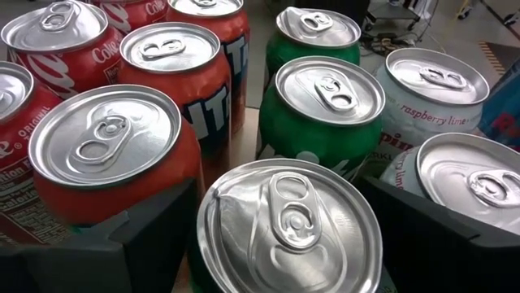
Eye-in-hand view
If the red Coca-Cola can located at column 62, row 40 slid into the silver lid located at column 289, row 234, which way would the silver lid get knocked from the camera's view, left or right?
Right
If the robot grabbed the green can located at column 322, row 106 when it meant to grab the red cola can located at column 29, row 226, did it err to the left or right?
Right
Moving leftward in the image from the red cola can located at column 29, row 226, is the gripper heading toward or away from the silver lid?
Away from
In a pixel editor, which arrow, right or left, would you hold to drag a marker placed on the red Coca-Cola can located at column 62, row 40 over to the green can located at column 322, row 106?
Right
